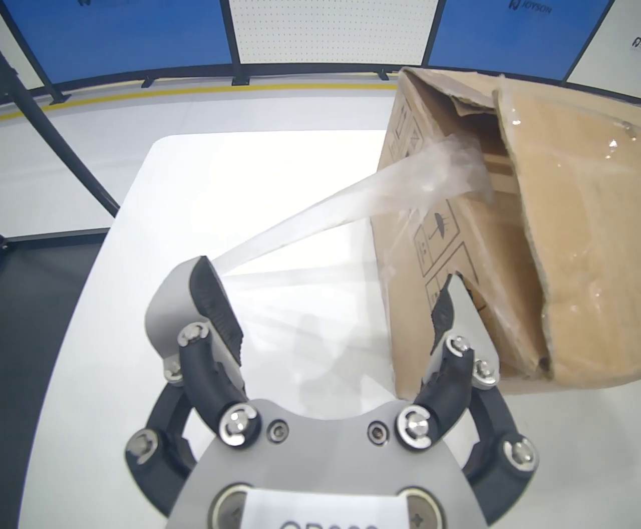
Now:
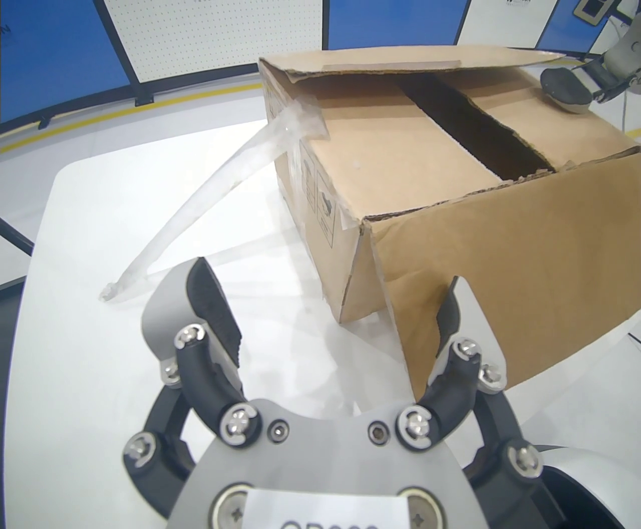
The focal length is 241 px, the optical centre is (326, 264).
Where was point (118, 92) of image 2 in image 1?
[219, 69]
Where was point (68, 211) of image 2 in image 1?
[153, 185]
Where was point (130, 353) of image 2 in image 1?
hidden
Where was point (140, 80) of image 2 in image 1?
[241, 61]
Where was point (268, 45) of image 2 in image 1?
[370, 47]
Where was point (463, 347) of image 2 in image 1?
on the gripper
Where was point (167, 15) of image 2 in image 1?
[280, 3]
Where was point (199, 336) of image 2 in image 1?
on the gripper
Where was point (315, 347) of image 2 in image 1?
hidden
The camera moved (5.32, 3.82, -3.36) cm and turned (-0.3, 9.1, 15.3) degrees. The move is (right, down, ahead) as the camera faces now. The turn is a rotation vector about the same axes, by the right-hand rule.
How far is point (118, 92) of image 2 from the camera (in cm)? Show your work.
In image 1: (219, 69)
Lens distortion: too large to triangulate
Depth ~ 165.4 cm
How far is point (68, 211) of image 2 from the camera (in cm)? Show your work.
In image 1: (153, 185)
Lens distortion: too large to triangulate
Depth ~ 33.4 cm
